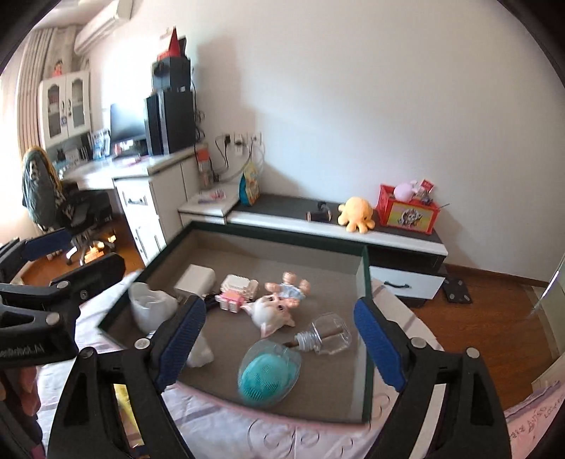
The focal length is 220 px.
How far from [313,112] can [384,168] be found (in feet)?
1.69

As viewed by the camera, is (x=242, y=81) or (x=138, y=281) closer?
(x=138, y=281)

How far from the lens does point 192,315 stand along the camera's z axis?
3.62 inches

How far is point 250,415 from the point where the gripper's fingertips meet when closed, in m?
0.12

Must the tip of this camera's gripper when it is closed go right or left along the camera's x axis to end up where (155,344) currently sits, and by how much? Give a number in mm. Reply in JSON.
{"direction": "left", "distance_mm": 48}

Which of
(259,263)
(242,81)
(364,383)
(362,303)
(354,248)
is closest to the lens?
(362,303)

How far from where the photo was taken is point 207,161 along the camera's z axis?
1.23 metres

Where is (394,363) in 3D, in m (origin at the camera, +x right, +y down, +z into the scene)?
(0.043, 0.045, 0.063)

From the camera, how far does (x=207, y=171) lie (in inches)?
49.88

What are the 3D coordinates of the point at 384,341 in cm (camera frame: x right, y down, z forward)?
(4.3, 4.1, 7.4)

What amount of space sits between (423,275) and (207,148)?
4.844 feet

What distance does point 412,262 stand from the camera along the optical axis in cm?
99.2

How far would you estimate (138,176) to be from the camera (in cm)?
88.3

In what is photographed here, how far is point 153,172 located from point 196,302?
1.06 meters

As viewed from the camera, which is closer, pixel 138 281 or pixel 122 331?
pixel 122 331

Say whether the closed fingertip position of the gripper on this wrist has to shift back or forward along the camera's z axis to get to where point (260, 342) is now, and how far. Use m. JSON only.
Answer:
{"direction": "forward", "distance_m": 0.074}

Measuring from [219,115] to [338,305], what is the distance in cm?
130.3

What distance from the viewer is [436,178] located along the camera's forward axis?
3.397ft

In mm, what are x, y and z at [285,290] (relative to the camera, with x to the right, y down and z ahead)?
(8, 56, 246)

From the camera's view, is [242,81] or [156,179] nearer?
[156,179]

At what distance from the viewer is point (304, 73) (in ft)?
3.03

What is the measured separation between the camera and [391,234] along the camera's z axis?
1.00 meters

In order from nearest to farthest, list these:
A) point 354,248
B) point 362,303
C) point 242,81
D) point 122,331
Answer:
1. point 362,303
2. point 122,331
3. point 354,248
4. point 242,81

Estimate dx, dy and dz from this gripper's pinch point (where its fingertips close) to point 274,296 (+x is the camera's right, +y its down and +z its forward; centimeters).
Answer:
(-0.6, 2.5, 11.2)

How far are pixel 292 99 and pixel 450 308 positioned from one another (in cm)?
161.4

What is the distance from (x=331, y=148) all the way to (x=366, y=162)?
0.728 ft

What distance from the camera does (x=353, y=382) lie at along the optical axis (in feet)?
0.60
